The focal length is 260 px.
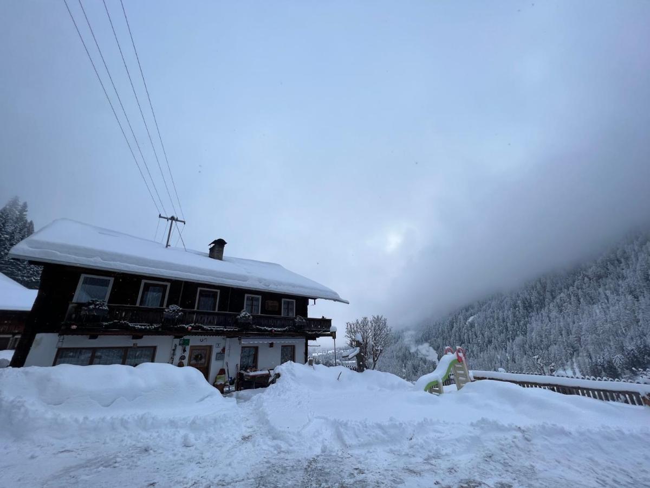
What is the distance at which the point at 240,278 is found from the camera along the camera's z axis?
57.6 feet

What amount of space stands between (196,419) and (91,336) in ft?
31.5

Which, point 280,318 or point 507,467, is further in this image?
point 280,318

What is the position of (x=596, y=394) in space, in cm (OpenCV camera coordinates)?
(1179, 654, 1112)

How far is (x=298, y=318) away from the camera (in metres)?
19.4

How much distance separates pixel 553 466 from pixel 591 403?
4.69 metres

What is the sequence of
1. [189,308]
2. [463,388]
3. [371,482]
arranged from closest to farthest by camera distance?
[371,482] → [463,388] → [189,308]

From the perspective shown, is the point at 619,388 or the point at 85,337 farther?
the point at 85,337

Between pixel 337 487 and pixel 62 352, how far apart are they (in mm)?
14835

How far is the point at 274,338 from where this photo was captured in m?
18.2

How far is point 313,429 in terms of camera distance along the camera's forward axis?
739cm

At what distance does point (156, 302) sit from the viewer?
50.4ft

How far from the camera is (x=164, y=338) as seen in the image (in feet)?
47.8

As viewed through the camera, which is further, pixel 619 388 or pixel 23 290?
pixel 23 290

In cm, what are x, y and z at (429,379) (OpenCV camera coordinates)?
(533, 693, 1307)

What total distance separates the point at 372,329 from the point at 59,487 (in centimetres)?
3028

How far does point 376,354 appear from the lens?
30984mm

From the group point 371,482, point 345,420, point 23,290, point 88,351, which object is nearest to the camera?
point 371,482

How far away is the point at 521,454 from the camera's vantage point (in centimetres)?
585

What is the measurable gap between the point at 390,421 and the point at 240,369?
40.8 feet

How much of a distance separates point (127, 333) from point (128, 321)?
573 millimetres

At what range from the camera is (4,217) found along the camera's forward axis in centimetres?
4022

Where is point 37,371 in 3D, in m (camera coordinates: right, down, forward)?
(-8.62, 3.82, 7.66)
